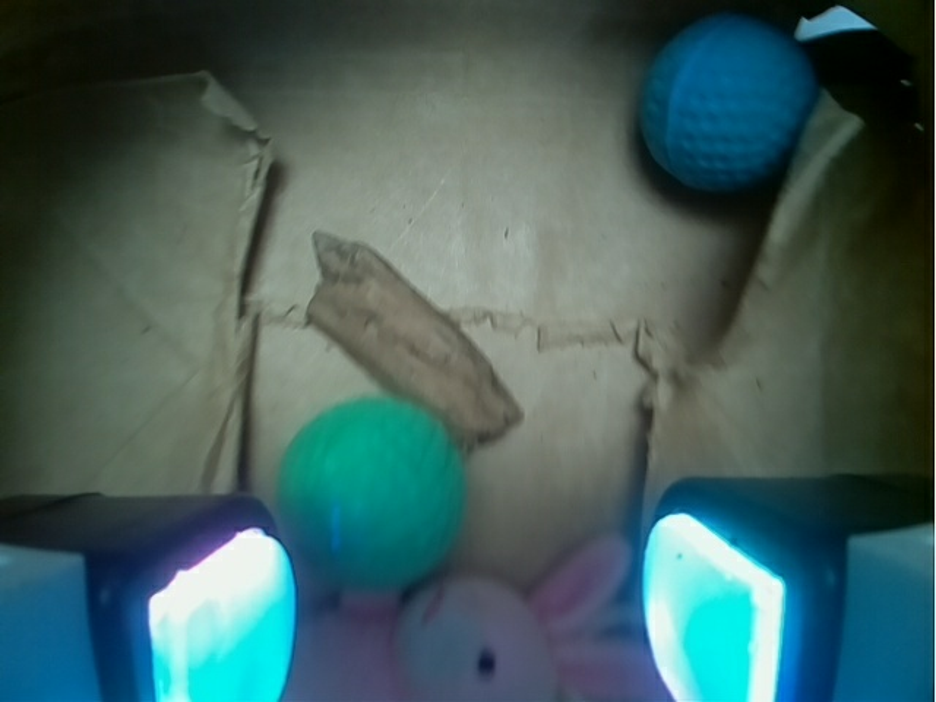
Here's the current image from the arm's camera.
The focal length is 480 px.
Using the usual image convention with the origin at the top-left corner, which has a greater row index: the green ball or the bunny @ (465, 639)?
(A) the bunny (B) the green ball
A
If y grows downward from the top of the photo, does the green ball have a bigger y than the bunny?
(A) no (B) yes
A
